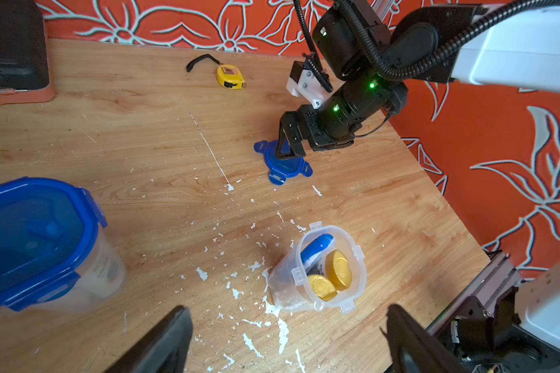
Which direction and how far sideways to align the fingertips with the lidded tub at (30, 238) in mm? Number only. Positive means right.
-179
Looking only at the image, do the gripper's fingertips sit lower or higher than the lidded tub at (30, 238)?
lower
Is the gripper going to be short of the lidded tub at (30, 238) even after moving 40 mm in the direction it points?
yes
